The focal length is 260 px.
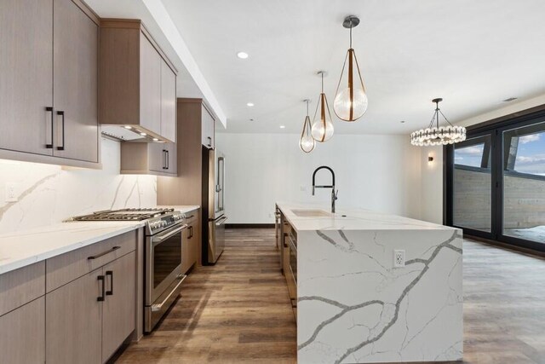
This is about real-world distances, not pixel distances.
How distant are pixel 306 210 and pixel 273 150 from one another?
4.11m

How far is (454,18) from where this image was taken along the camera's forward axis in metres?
2.20

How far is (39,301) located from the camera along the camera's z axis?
1100mm

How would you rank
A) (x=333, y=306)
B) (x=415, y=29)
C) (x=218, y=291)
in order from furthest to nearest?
1. (x=218, y=291)
2. (x=415, y=29)
3. (x=333, y=306)

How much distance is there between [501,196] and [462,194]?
1.00 metres

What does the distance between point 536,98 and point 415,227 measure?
178 inches

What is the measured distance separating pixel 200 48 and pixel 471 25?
2.57 metres

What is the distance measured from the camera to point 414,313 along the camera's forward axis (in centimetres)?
168

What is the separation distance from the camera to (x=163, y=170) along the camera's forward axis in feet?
10.4

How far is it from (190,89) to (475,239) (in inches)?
253

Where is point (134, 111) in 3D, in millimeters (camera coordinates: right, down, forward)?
(-1066, -548, 1986)

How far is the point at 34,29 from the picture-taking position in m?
1.38

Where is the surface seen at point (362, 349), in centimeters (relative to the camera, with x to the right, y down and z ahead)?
(58, 108, 166)

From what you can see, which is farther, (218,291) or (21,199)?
(218,291)

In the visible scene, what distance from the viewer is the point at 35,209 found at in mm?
1770

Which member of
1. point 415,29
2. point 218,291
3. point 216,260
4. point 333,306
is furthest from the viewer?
point 216,260

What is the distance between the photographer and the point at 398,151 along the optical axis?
7.23 m

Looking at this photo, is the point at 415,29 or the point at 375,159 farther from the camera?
the point at 375,159

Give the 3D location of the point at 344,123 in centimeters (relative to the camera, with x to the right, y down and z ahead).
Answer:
(167, -136, 595)

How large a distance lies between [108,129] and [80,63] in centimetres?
57

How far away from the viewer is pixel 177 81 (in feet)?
9.92

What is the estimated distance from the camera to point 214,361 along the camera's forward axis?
67.9 inches

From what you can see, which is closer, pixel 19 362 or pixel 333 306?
pixel 19 362
